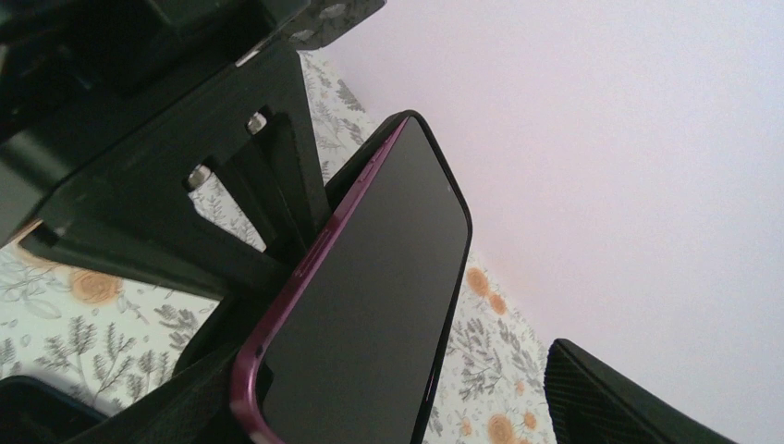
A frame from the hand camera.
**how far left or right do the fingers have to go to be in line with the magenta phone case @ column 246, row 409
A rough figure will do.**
left 0.03 m

